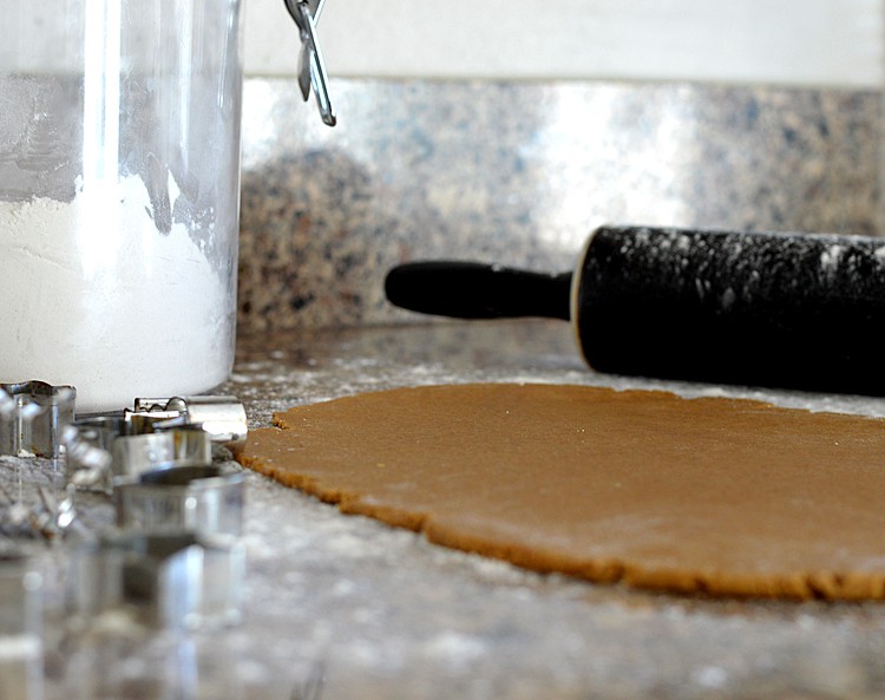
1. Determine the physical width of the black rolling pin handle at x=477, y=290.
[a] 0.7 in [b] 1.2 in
b
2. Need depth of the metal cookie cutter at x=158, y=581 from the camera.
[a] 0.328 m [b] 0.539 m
b
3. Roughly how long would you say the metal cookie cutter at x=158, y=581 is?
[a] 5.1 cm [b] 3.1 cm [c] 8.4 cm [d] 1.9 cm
a
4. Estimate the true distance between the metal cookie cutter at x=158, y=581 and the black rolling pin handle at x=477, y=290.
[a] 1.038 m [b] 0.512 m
b
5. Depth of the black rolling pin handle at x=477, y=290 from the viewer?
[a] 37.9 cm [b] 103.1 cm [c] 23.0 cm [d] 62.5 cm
b
